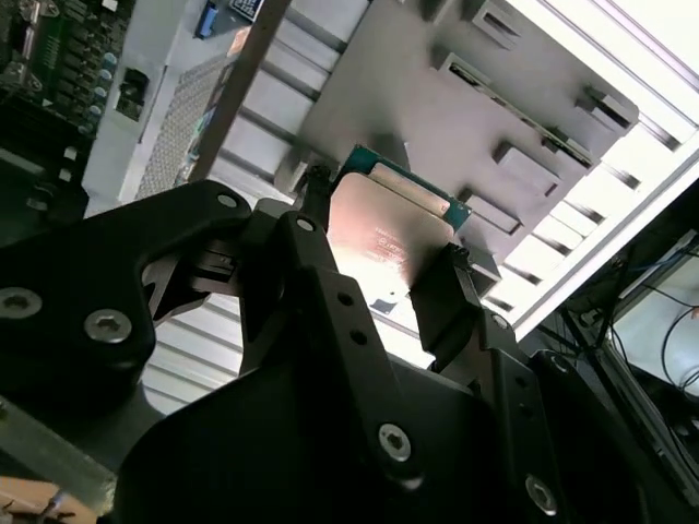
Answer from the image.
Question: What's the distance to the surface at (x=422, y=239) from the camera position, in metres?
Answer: Approx. 0.143 m.

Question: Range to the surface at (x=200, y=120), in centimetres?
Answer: Approx. 29.2 cm.

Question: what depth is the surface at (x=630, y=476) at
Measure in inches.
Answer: Approx. 3.3 in.

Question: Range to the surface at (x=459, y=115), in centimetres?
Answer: Approx. 33.3 cm.

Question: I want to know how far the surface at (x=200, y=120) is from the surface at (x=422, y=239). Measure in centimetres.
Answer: Approx. 21.3 cm.

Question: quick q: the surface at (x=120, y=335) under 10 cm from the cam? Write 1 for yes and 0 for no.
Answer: 1

